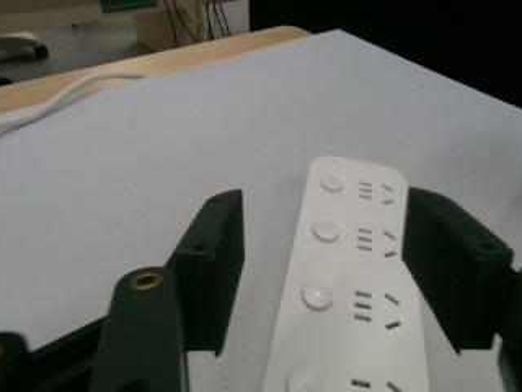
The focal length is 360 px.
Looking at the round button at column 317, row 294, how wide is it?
1.4 cm
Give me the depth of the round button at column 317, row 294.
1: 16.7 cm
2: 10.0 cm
1
